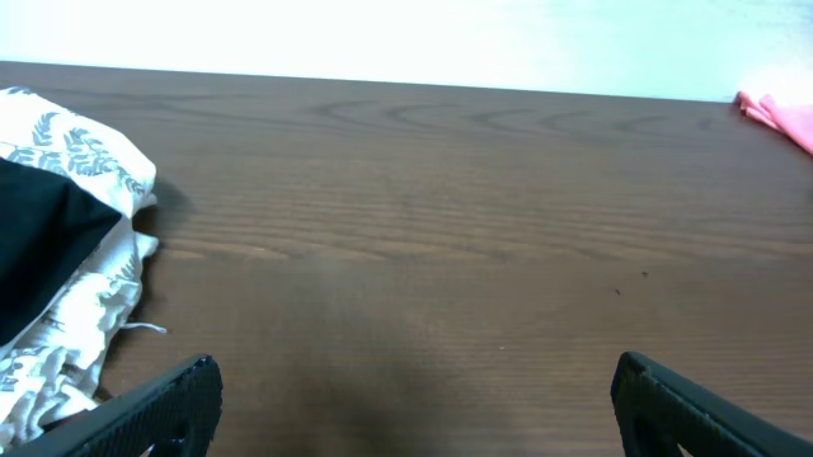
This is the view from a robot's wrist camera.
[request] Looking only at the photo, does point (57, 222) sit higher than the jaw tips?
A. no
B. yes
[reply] B
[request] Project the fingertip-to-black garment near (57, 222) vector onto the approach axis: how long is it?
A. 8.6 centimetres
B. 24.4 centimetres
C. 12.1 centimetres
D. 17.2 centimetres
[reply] C
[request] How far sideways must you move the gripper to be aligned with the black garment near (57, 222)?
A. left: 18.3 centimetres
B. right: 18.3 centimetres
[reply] A
